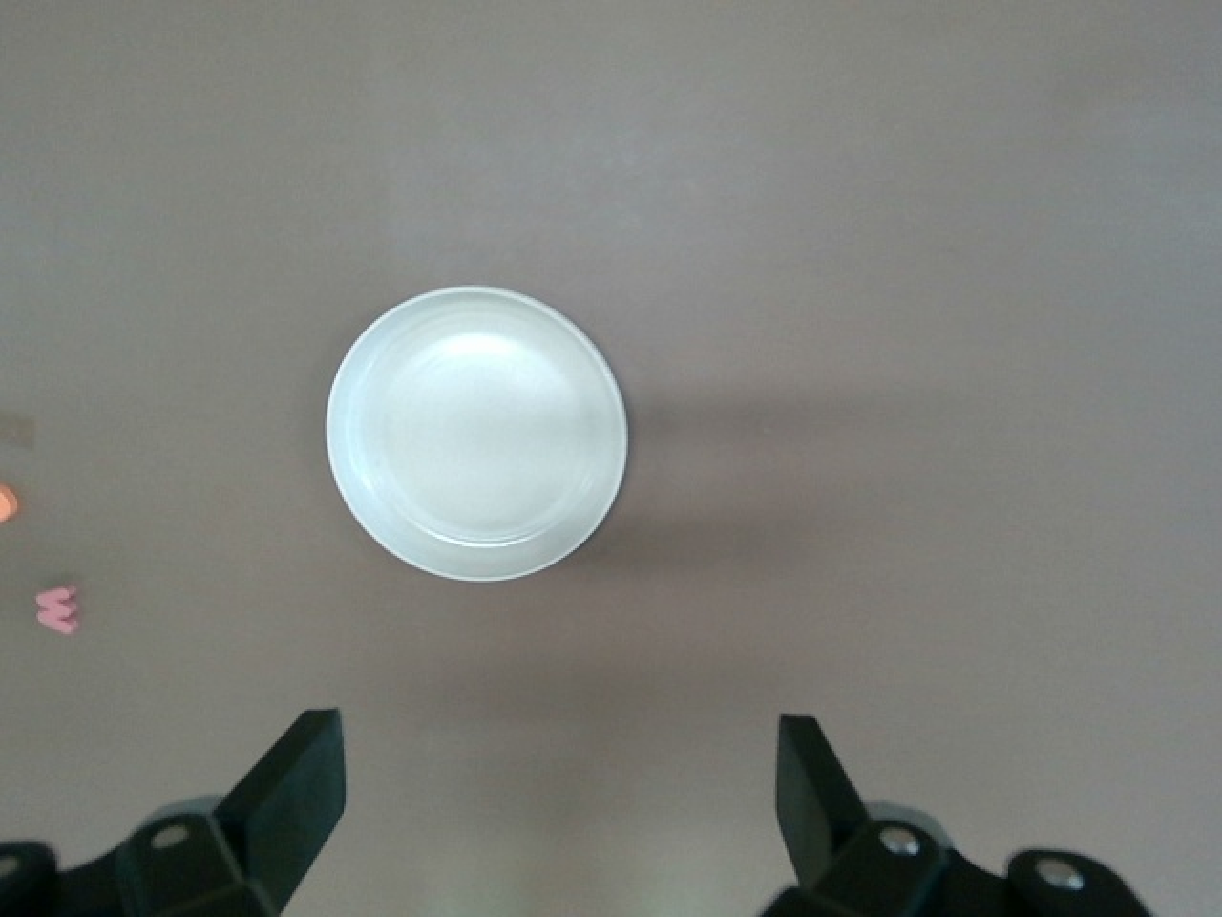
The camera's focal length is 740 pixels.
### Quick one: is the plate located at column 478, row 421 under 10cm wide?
no

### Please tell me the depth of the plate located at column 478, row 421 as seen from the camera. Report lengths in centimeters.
50.3cm

